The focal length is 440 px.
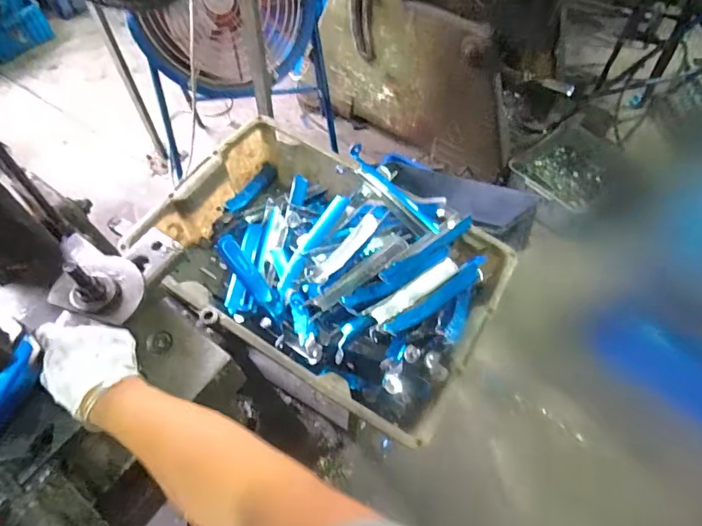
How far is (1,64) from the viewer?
2032 mm

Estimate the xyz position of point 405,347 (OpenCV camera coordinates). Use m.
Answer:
(0.085, 0.130, 0.683)

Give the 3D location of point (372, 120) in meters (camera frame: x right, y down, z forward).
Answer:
(0.089, -0.581, 1.809)

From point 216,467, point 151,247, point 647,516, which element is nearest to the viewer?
point 216,467

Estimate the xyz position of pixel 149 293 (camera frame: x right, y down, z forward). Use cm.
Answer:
(-24.1, 3.6, 52.9)

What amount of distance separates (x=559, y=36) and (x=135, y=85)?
1.544 m

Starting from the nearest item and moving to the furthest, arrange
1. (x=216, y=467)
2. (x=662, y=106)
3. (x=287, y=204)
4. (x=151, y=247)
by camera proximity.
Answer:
1. (x=216, y=467)
2. (x=151, y=247)
3. (x=287, y=204)
4. (x=662, y=106)

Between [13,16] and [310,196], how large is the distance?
2016 millimetres

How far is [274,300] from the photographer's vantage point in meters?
0.734

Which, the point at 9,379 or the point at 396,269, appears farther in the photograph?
the point at 396,269

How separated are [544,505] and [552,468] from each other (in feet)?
0.301

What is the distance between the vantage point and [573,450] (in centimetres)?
118.4

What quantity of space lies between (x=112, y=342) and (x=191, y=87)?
873 mm

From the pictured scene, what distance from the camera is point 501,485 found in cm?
117.5

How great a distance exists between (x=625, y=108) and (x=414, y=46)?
117.1 centimetres

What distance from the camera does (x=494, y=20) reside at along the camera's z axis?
126.9 centimetres

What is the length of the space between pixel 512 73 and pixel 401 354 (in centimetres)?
157.4

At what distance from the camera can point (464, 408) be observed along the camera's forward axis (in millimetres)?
1264

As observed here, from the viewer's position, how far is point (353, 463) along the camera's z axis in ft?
3.866

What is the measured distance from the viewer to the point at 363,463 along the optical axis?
3.876 feet

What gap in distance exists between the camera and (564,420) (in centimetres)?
124.0

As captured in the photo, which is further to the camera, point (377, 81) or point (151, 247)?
point (377, 81)
